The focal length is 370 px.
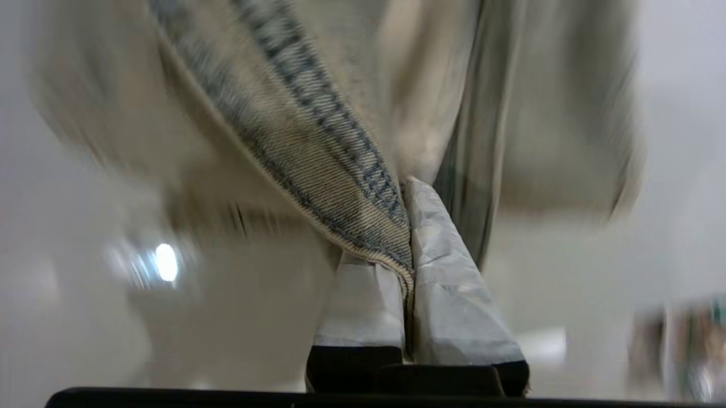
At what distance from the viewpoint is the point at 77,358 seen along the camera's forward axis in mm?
218

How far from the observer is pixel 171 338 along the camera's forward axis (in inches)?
8.67

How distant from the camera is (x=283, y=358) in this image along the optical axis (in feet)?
0.739

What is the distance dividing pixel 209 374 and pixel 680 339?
0.301m

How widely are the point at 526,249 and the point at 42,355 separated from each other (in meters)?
0.295

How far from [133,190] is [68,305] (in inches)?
3.21

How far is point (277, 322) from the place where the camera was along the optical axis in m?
0.222

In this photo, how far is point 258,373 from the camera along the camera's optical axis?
8.90 inches

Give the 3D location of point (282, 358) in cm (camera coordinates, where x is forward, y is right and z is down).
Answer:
(22.5, -5.0, 9.1)

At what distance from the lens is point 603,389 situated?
0.780 feet

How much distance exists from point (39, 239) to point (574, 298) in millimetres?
317

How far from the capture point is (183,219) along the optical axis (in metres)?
0.206

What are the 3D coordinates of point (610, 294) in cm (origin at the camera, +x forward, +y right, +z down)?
(23.3, 15.5, 5.4)

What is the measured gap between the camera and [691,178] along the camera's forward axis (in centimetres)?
23.1

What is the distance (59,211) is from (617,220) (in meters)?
0.326

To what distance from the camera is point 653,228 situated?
0.231 metres

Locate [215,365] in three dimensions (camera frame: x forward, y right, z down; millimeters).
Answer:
(223, -91, 95)

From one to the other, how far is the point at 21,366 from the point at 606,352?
358 millimetres
